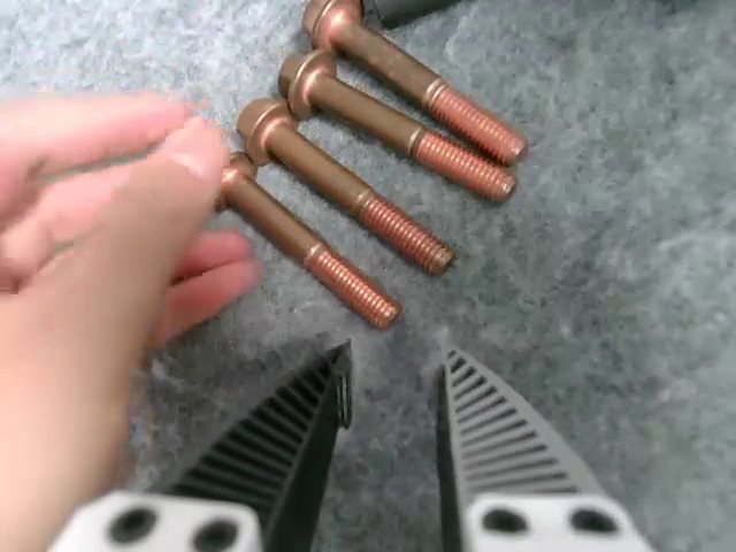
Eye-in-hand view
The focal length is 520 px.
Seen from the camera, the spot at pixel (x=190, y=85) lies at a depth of 17.7 cm.
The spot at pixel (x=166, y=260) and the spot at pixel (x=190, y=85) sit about 10.2 cm from each other.
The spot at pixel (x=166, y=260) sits 9.9 cm from the camera.
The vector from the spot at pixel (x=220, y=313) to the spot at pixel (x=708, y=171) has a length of 13.7 cm.
